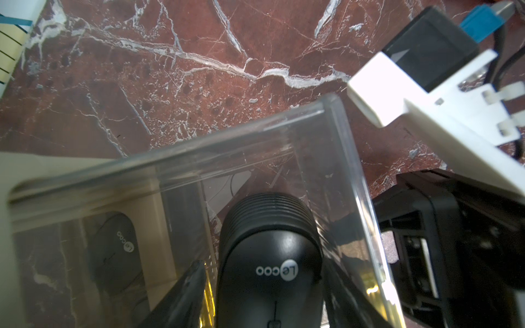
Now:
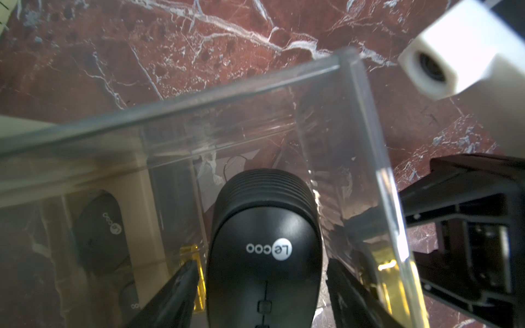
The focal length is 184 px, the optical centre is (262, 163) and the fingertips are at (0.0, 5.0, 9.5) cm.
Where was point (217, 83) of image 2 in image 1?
[199, 113]
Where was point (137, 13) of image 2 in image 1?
[125, 56]
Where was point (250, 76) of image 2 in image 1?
[229, 105]
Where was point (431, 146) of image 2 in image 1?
[408, 158]
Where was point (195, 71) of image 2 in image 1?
[178, 104]
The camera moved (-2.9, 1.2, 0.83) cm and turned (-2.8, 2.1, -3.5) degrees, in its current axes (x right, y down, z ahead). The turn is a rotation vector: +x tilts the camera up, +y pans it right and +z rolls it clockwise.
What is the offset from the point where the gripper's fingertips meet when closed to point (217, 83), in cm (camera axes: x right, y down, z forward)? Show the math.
Same point in image 1: (199, 113)
Lens distortion: small
Without the rotation = (199, 113) rotated by (2.8, -2.1, 3.5) degrees = (194, 98)
Shift in x = 194 - 217 = -23 px
Pixels from centre = 194 - 262 = -68 px
Depth = (focal length * move right - pixels from centre * move ahead) / shift = (184 * (-2.9) - (-68) * 0.83) / (-23) = (-533.6 - (-56.44)) / (-23) = -477.16 / (-23) = 20.7 cm
Right of the camera ≈ -5.0 cm
Down from the camera ≈ -8.5 cm
Offset = (right, down, depth) - fingertips = (-5.0, -8.5, 20.7) - (0.0, 5.0, 9.5) = (-5.0, -13.5, 11.2) cm
Between the fingers? no
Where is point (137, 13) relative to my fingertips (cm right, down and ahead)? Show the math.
Same point in image 1: (125, 56)
Lens distortion: small
Without the rotation = (125, 56) rotated by (2.8, -2.1, 3.5) degrees = (117, 31)
Shift in x = 117 - 137 = -20 px
Pixels from centre = 117 - 262 = -145 px
Depth = (focal length * move right - pixels from centre * move ahead) / shift = (184 * (-2.9) - (-145) * 0.83) / (-20) = (-533.6 - (-120.35)) / (-20) = -413.25 / (-20) = 20.7 cm
Right of the camera ≈ -14.0 cm
Down from the camera ≈ -15.8 cm
Offset = (right, down, depth) - fingertips = (-14.0, -15.8, 20.7) - (0.0, 5.0, 9.5) = (-14.0, -20.8, 11.2) cm
Between the fingers? no
